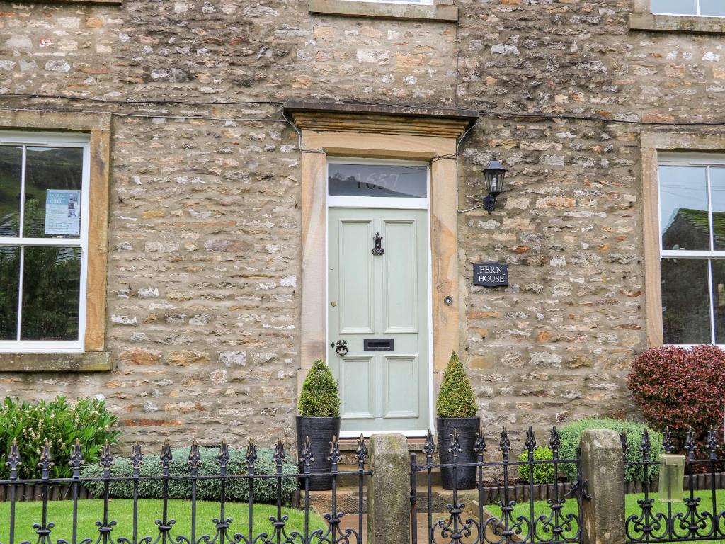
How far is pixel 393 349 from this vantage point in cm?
743

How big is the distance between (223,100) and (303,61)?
86cm

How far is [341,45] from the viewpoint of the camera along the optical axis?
24.5ft

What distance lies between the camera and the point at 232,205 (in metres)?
7.21

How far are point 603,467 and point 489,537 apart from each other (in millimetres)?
1270

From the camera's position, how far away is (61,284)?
712 centimetres

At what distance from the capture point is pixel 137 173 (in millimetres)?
7152

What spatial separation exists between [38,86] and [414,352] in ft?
14.1

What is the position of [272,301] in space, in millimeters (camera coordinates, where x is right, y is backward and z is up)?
(-833, -7145, -271)

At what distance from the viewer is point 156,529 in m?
5.12

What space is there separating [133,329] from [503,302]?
3459mm

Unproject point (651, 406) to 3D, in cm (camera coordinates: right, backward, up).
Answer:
(270, -724, -126)

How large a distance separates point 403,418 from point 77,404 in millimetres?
2949

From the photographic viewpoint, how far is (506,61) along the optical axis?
769 centimetres

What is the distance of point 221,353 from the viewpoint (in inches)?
277

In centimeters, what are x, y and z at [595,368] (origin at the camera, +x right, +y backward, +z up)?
(226, -750, -94)

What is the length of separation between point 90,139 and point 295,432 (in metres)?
3.30

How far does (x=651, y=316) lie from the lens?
7.59m
